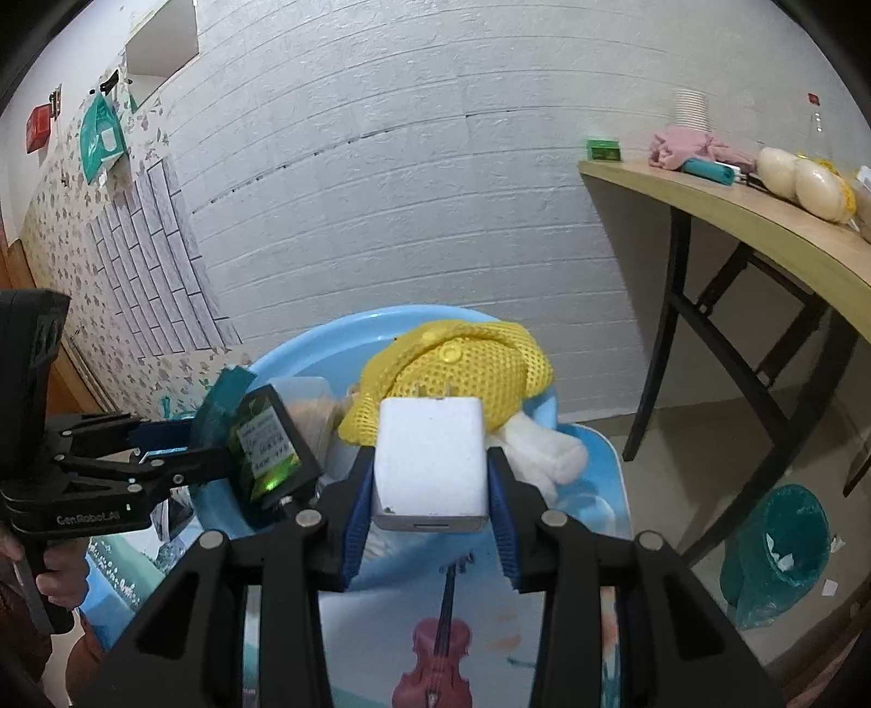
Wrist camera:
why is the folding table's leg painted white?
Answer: it isn't, the table's legs are black
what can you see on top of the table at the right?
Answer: there's a small green box, a stack of cups, a pink cloth, a teal item, some pale rounded things in a bag and a clear bottle with a red cap.
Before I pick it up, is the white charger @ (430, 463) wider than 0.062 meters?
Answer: No.
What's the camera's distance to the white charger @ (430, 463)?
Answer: ~0.11 meters.
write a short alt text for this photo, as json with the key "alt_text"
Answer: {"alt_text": "a gripper holding up a small white block in front of a blue basin of odds and ends, in a room with white brick-pattern walls"}
